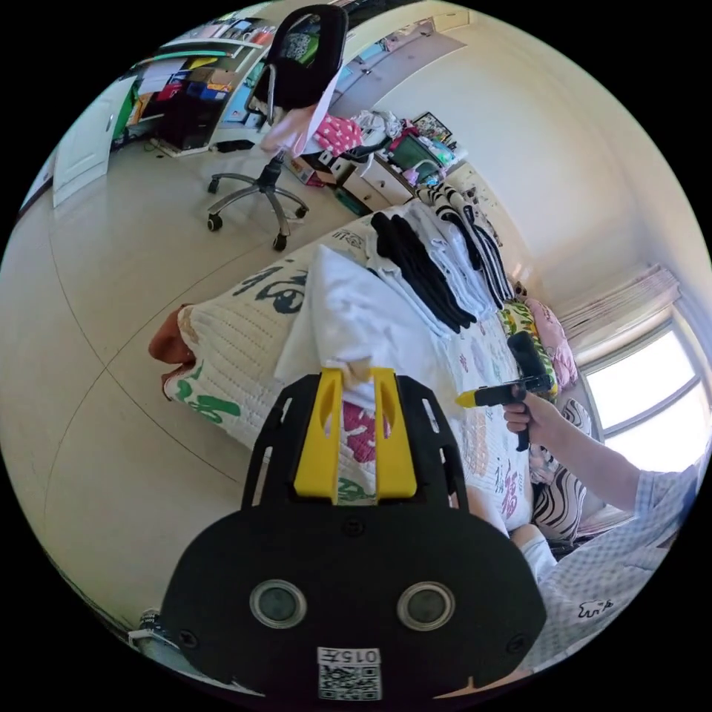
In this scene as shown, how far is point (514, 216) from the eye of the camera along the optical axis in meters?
1.321

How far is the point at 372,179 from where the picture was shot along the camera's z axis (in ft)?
4.006

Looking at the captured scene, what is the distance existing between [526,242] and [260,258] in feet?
7.530

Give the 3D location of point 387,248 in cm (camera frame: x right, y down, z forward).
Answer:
(6.1, -26.3, 43.3)

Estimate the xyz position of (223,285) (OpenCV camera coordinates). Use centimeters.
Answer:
(-54.9, -31.1, 69.2)

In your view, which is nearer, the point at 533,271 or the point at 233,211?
the point at 233,211

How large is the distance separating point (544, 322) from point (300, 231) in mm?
1929

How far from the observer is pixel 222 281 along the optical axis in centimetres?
69.5

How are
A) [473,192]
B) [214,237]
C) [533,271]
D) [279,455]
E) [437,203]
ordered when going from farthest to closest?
[533,271], [473,192], [214,237], [437,203], [279,455]

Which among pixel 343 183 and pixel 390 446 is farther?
pixel 343 183

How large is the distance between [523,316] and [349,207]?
1.758 metres

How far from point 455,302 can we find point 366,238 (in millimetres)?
277

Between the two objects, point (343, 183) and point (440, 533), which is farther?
point (343, 183)

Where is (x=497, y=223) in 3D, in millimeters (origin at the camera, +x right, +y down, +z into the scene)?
(1289, -1320, 1441)

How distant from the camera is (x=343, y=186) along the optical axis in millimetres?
1341

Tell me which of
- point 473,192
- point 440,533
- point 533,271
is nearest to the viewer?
point 440,533

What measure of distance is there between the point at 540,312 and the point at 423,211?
1.721 metres

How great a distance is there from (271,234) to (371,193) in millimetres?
996

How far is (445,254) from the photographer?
0.382 meters

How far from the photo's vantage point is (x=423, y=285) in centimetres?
41.4

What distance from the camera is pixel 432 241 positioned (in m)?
0.368

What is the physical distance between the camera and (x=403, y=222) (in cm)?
42.9

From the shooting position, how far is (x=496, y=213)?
1.375 meters
